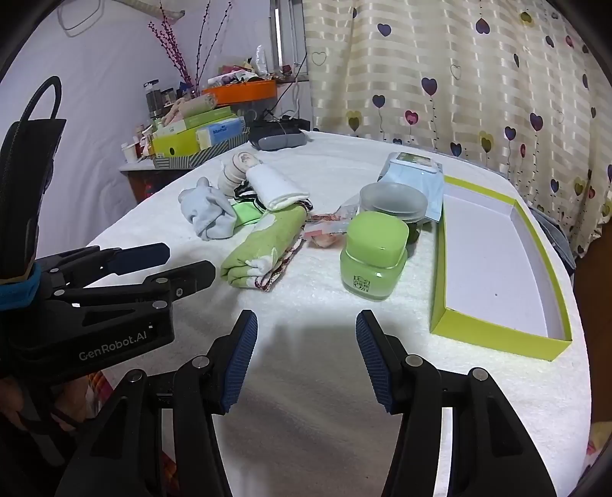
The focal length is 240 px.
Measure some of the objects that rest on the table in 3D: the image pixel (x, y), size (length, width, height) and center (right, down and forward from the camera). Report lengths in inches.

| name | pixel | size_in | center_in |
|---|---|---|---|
| green cosmetic jar | [373, 257] | [1.9, 1.8, 2.3] | [2.2, 0.4, 7.4] |

